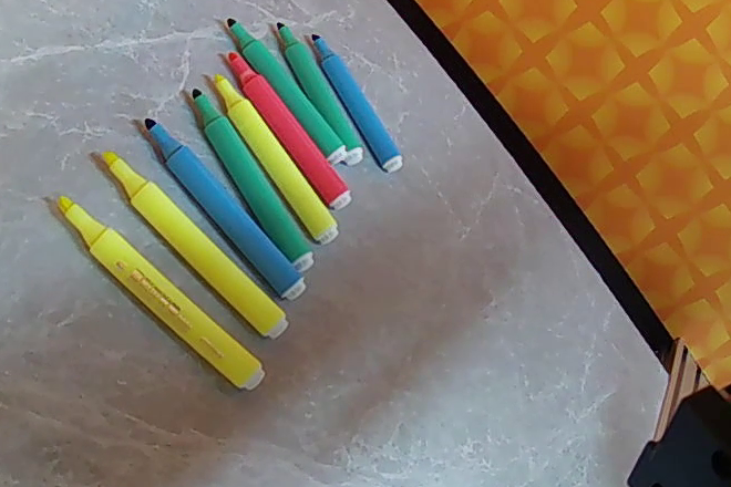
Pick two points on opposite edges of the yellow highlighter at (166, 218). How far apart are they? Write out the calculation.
True span ≈ 12.4 cm
Edge pixels: (102, 155), (281, 332)
Apparent span = √((281 − 102)² + (332 − 155)²) = 252 px
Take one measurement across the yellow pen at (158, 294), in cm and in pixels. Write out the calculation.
True span ≈ 12.3 cm
Edge pixels: (59, 203), (256, 384)
Apparent span = √((256 − 59)² + (384 − 203)²) = 268 px
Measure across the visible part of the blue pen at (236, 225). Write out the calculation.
True span ≈ 12.3 cm
Edge pixels: (146, 120), (298, 296)
Apparent span = √((298 − 146)² + (296 − 120)²) = 233 px
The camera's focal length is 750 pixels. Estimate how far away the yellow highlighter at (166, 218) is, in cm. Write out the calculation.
Depth = focal length × true span / apparent span = 750 × 12.4 / 252 = 36.9 cm
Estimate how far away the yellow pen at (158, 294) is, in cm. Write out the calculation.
Depth = focal length × true span / apparent span = 750 × 12.3 / 268 = 34.4 cm
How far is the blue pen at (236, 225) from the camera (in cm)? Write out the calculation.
Depth = focal length × true span / apparent span = 750 × 12.3 / 233 = 39.6 cm
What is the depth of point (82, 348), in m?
0.294
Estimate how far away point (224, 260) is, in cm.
35.8
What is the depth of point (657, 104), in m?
0.686
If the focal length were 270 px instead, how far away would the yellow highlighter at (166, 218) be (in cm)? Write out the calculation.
Depth = focal length × true span / apparent span = 270 × 12.4 / 252 = 13.3 cm
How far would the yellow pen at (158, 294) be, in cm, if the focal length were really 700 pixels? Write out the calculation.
Depth = focal length × true span / apparent span = 700 × 12.3 / 268 = 32.1 cm
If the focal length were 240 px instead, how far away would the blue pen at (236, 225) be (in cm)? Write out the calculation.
Depth = focal length × true span / apparent span = 240 × 12.3 / 233 = 12.7 cm
